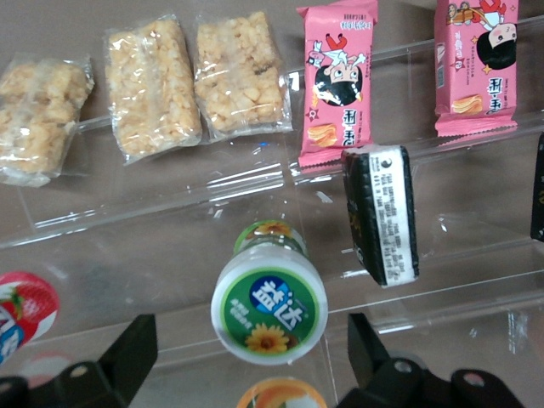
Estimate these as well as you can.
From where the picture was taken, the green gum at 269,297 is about 15 centimeters away.
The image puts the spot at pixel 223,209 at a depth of 31 centimeters.
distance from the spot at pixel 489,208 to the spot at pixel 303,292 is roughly 26 centimeters
